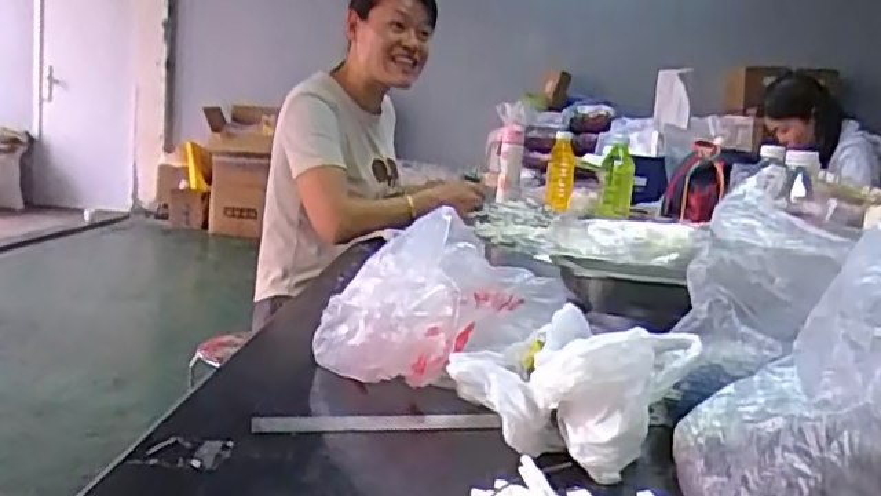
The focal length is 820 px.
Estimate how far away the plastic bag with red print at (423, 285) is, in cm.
71.7
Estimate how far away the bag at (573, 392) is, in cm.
60.5
